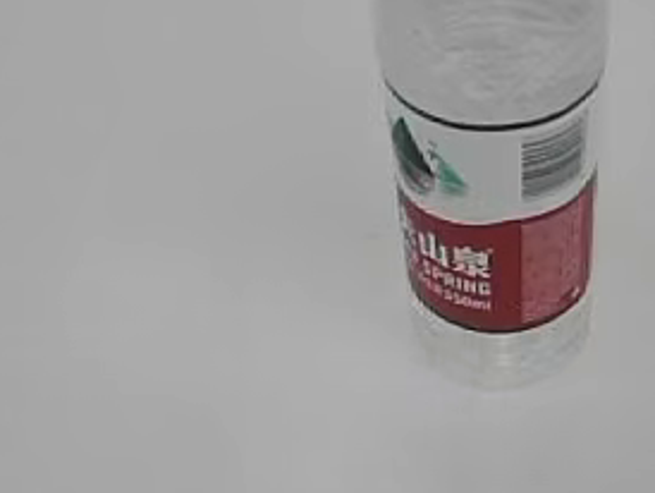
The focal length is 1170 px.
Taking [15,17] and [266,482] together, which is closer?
[266,482]

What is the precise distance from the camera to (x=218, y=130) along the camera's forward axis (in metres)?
0.51

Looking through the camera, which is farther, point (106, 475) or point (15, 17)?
point (15, 17)

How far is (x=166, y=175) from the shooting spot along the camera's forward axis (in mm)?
494

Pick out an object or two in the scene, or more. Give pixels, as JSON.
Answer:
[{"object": "Nongfu Spring water bottle", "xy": [488, 96]}]

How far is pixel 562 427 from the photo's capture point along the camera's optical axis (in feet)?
1.26

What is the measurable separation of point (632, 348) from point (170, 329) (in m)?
0.17

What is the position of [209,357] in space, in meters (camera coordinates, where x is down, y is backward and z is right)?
(0.040, -0.426, -0.042)

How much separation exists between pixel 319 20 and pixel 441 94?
0.816ft

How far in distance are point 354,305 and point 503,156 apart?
0.13m

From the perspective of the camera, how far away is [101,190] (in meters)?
0.49

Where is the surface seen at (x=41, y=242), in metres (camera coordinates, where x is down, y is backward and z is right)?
(-0.001, -0.475, -0.109)

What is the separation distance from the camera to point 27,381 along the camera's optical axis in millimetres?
431

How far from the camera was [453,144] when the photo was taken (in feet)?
1.06

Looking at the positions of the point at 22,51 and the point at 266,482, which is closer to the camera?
the point at 266,482

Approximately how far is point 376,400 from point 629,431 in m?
0.09

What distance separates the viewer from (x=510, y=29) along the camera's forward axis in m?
0.29

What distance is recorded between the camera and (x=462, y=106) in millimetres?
308
